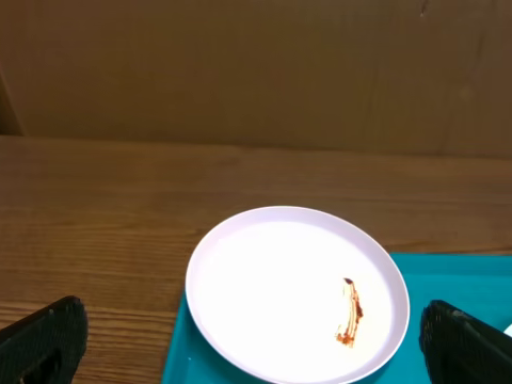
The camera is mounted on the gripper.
### From the white plate at pixel (x=275, y=260), is the gripper toward the right or left edge of the image?
left

### Imagine sliding the white plate at pixel (x=275, y=260) to where the tray at pixel (x=505, y=288) is: how far left/right, up/down and forward/back does it go, by the camera's axes? (Unit: cm)
right 22.4 / down 2.7 / back 0.2

